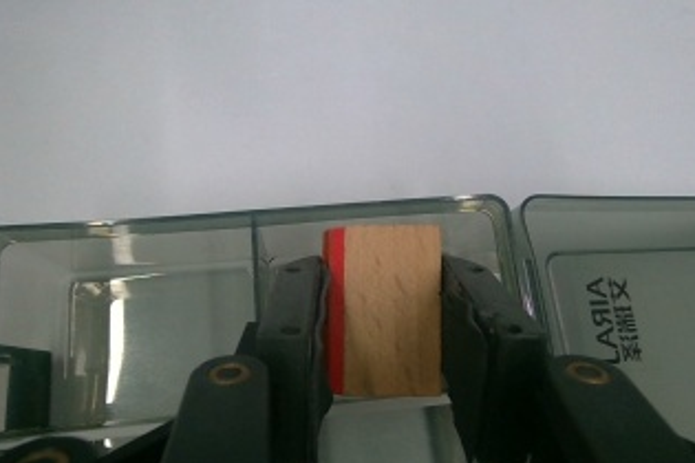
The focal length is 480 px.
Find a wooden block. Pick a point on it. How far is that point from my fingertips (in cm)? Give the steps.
Where the fingertips would meet: pixel (376, 292), depth ≈ 11.2 cm
Wooden block: pixel (382, 259), depth ≈ 8.6 cm
Forward = object depth − fingertip depth = 8.6 − 11.2 = -2.6 cm
Right of the fingertips ≈ -0.1 cm
Down from the fingertips ≈ -0.7 cm
Straight-line distance = √(forward² + right² + down²) = √((-2.6)² + (-0.1)² + (-0.7)²) = 2.7 cm
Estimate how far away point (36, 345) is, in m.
0.14
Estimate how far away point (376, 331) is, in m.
0.08
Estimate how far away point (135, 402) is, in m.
0.14
